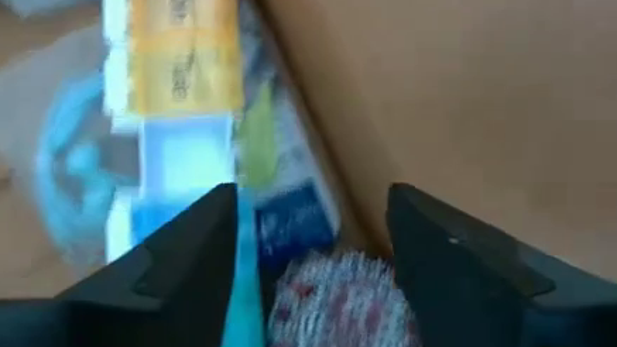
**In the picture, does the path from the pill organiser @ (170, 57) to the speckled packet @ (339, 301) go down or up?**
down

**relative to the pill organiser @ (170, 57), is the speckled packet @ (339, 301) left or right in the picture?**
right

